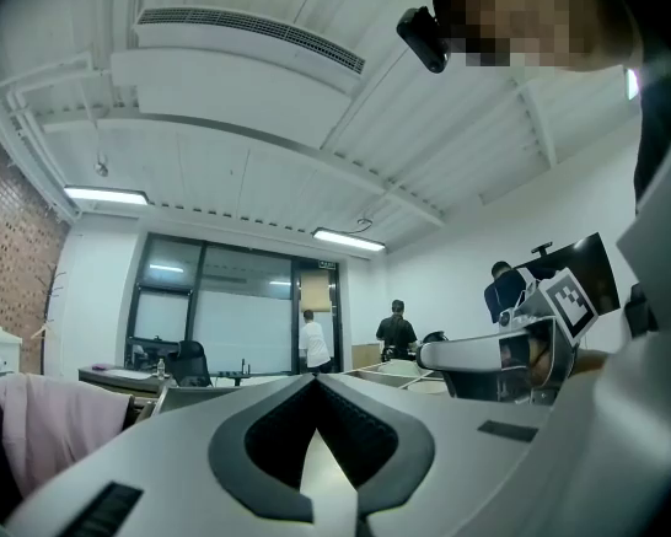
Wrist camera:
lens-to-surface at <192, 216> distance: 2.32 m
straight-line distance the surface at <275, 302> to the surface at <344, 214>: 1.91 m
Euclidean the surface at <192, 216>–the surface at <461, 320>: 4.58 m
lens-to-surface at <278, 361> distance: 2.77 m
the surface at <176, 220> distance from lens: 2.16 m
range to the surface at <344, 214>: 2.97 m
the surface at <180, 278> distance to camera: 2.30 m
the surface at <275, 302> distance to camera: 3.11 m
